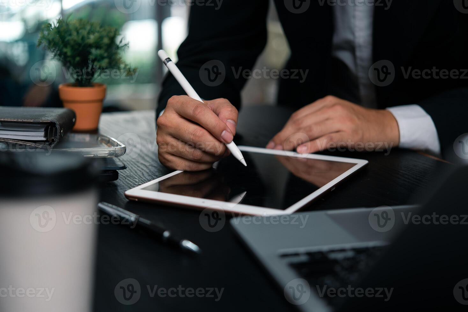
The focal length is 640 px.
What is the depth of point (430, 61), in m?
0.981
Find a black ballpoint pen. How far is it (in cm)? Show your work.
Pixel: (148, 227)
Edge pixels: (98, 203), (200, 252)
Size in the image = sqrt((200 - 98)**2 + (252 - 203)**2) = 113 px
Physical size ~ 10.1 cm
Distance = focal length * physical size / size in the image = 640 * 10.1 / 113 = 57.2 cm
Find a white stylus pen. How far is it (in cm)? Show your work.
Pixel: (194, 96)
Edge pixels: (159, 50), (245, 166)
Size in the image = sqrt((245 - 159)**2 + (166 - 50)**2) = 144 px
Physical size ~ 18.0 cm
Distance = focal length * physical size / size in the image = 640 * 18.0 / 144 = 80.0 cm
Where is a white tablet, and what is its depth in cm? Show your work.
Pixel: (252, 183)
Edge pixels: (125, 195), (366, 163)
Size in the image = sqrt((366 - 125)**2 + (195 - 163)**2) = 243 px
Physical size ~ 25.9 cm
Distance = focal length * physical size / size in the image = 640 * 25.9 / 243 = 68.2 cm
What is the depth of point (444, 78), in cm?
99.0
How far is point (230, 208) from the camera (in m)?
0.615
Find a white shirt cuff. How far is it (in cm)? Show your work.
Pixel: (416, 128)
Edge pixels: (397, 106), (438, 154)
Size in the image = sqrt((438 - 397)**2 + (154 - 106)**2) = 63 px
Physical size ~ 8.8 cm
Distance = focal length * physical size / size in the image = 640 * 8.8 / 63 = 89.4 cm
